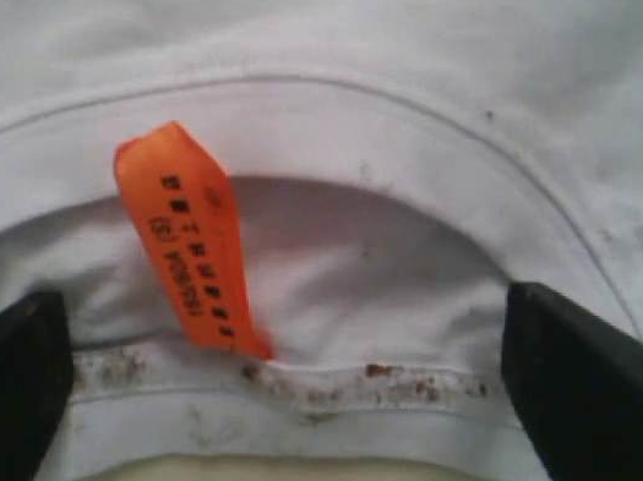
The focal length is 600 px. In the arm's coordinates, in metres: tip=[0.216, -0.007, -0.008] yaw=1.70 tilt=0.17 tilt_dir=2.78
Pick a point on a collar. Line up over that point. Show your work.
Collar: at (292, 125)
Where the gripper would land: (285, 331)
Error right in the picture ≈ 0.001 m
Error up in the picture ≈ 0.041 m
Picture right, in the arm's axes = (cos(yaw), sin(yaw)) = (cos(1.70), sin(1.70)) = (-0.129, 0.992)
Picture up, in the arm's axes = (-sin(yaw), cos(yaw)) = (-0.992, -0.129)
Move = error right × picture right + error up × picture up = 0.001 × (-0.129, 0.992) + 0.041 × (-0.992, -0.129) = (-0.041, -0.004) m
Goal = tip + move = (0.216, -0.007) + (-0.041, -0.004) = (0.175, -0.011) m
Length of the move = √((-0.041)² + (-0.004)²) = 0.041 m
Lined up to begin with (within 0.02 m)? 0.041 ≥ 0.02, so no
